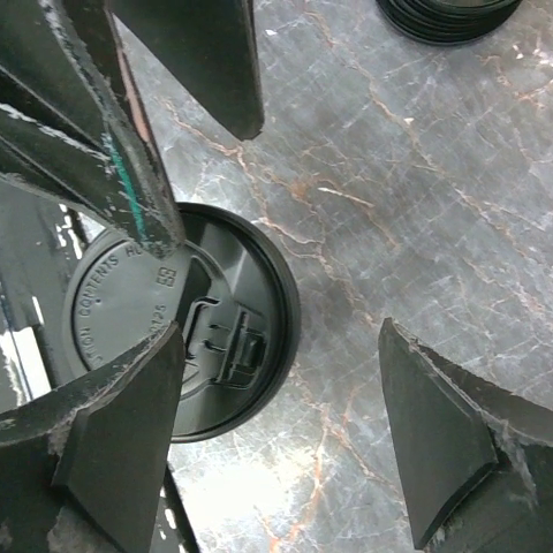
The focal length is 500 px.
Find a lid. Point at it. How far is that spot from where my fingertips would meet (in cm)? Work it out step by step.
Where the fingertips would meet: at (280, 334), depth ≈ 15.0 cm
Lid: at (218, 288), depth ≈ 16.9 cm
Forward = object depth - fingertip depth = 16.9 - 15.0 = 1.9 cm
Right of the fingertips ≈ -2.1 cm
Down from the fingertips ≈ -1.3 cm
Straight-line distance = sqrt(forward^2 + right^2 + down^2) = sqrt(1.9^2 + (-2.1)^2 + (-1.3)^2) = 3.1 cm
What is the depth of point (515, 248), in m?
0.28
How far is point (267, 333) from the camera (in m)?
0.17
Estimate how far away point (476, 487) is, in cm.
7.3
